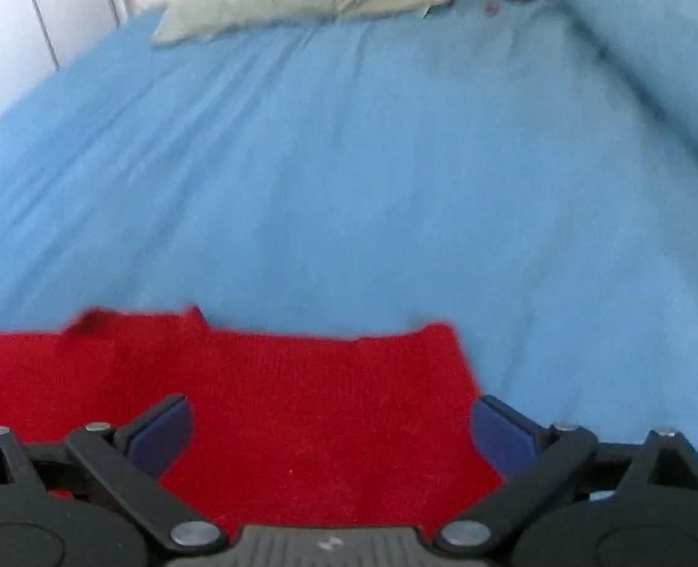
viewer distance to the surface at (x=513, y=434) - 0.102m.
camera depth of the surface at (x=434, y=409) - 0.226m.
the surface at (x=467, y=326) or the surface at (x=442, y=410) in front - The surface at (x=442, y=410).
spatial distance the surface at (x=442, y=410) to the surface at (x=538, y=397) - 0.053m.
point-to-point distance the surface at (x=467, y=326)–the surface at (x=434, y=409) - 0.064m.
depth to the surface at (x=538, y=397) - 0.223m.
